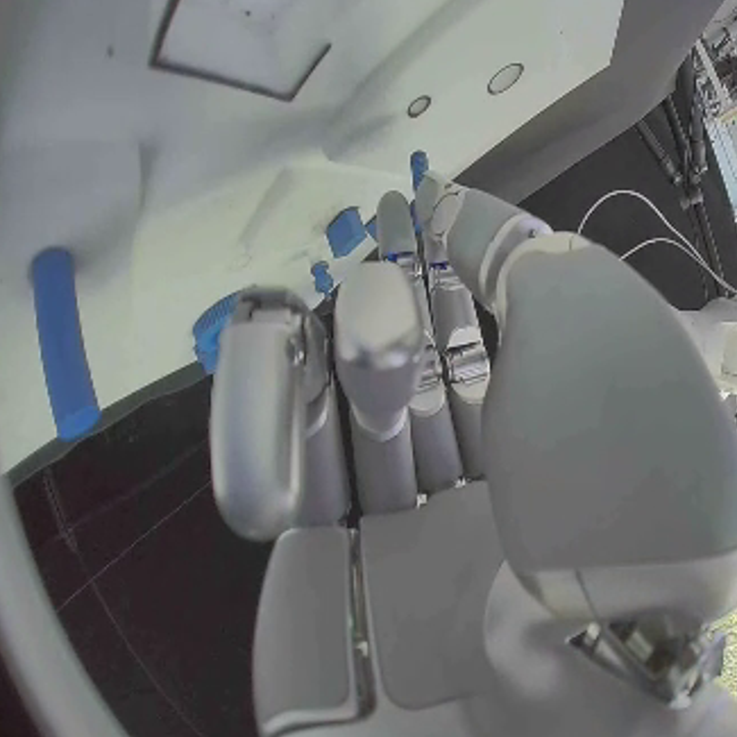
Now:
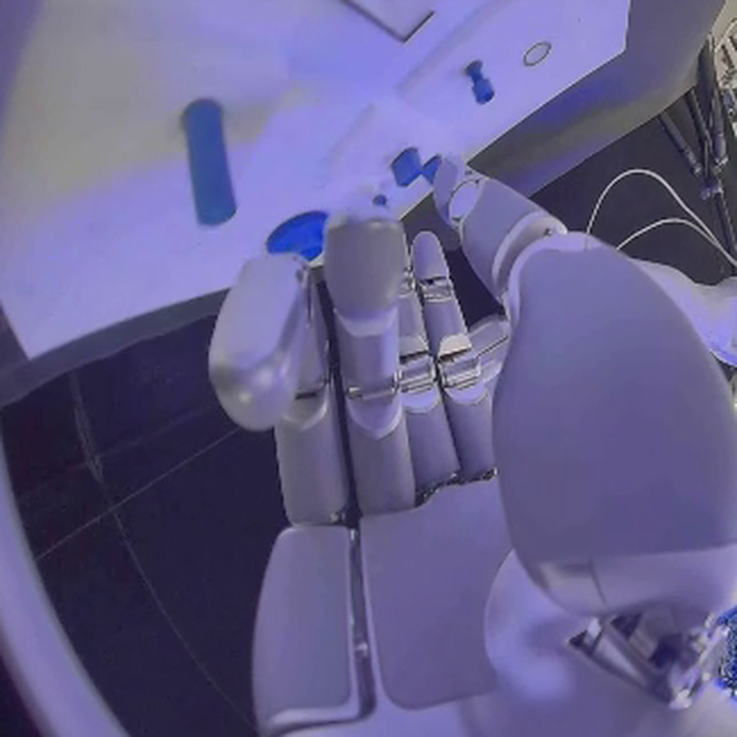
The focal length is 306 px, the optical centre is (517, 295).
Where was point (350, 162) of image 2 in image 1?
[273, 236]
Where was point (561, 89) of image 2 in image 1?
[534, 113]
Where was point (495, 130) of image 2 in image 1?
[456, 166]
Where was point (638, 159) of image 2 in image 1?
[618, 178]
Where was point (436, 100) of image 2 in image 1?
[373, 151]
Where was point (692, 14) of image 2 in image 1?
[686, 21]
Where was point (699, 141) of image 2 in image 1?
[678, 150]
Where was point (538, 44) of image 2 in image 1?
[507, 66]
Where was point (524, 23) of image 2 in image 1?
[488, 41]
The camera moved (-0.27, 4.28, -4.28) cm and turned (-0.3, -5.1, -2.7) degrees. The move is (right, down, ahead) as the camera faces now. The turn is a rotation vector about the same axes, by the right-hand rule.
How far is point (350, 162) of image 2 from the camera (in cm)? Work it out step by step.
Same point in image 1: (273, 236)
Lens distortion: too large to triangulate
Estimated depth ≈ 19.1 cm
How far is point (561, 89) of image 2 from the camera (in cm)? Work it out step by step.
Same point in image 1: (534, 113)
Lens distortion: too large to triangulate
Estimated depth ≈ 27.5 cm
